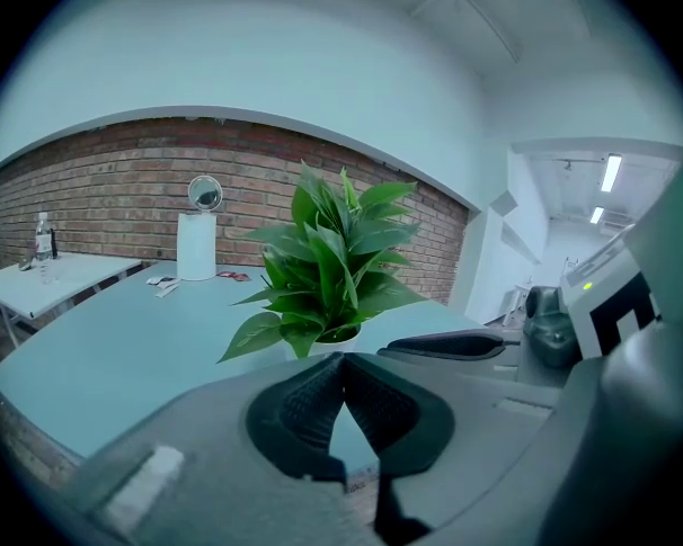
Find the distance between the surface at 461,222 and the camera. [centimeters] Answer in JSON.
Answer:
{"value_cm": 126.9}
Is it the surface at 445,291 or the surface at 426,211 that's closer to the camera? Answer in JSON.
Answer:
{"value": "surface at 426,211"}
Estimate depth: the surface at 410,127. [centimeters] Answer in JSON.
Answer:
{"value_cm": 72.5}
From the camera's viewpoint, is the surface at 406,148 closer in than the surface at 478,241? Answer in JSON.
Answer:
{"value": true}
Now find how far the surface at 406,148 is from the surface at 478,241. [centimeters] Answer in JSON.
Answer:
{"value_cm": 102.1}
